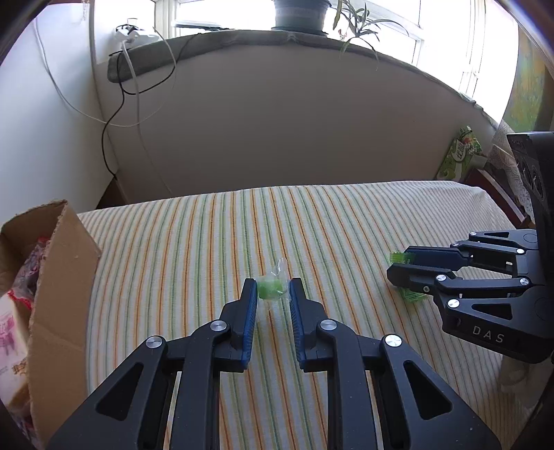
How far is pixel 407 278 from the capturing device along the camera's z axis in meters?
0.128

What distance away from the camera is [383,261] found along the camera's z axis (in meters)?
0.164

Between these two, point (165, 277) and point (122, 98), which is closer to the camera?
point (165, 277)

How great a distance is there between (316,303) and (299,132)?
49.6cm

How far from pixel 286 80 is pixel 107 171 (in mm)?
501

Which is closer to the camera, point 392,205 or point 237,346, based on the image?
point 237,346

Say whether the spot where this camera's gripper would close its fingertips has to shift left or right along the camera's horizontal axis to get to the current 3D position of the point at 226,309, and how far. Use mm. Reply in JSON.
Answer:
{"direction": "left", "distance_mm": 21}

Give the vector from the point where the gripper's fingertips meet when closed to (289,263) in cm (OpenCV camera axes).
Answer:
(1.3, -1.0, 2.9)

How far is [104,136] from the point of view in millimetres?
372

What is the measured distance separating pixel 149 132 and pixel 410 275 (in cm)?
54.0

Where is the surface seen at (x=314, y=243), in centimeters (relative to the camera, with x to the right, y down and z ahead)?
(3.5, 1.1, 17.4)

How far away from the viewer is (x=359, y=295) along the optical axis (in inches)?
5.66

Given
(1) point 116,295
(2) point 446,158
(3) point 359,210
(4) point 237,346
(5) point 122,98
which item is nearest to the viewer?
(4) point 237,346

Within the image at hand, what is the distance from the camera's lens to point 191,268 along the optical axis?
15.2 cm

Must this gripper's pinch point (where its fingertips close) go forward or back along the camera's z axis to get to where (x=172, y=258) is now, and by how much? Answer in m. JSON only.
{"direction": "forward", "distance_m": 0.025}

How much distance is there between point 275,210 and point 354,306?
0.356 ft

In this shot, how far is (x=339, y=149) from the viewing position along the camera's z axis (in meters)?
0.559

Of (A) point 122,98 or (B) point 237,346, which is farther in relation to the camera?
(A) point 122,98

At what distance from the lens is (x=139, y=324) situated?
0.117 m

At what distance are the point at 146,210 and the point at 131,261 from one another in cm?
6.1

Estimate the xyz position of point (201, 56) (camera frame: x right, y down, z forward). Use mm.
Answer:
(-151, -369, 322)

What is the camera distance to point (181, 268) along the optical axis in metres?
0.151

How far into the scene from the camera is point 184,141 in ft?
1.465

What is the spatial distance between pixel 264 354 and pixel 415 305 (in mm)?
123

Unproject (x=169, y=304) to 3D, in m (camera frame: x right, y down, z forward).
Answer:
(-0.073, 0.053, 0.131)

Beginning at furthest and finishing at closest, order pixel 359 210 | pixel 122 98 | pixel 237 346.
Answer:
pixel 122 98, pixel 359 210, pixel 237 346

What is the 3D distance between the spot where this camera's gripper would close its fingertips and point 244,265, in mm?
35
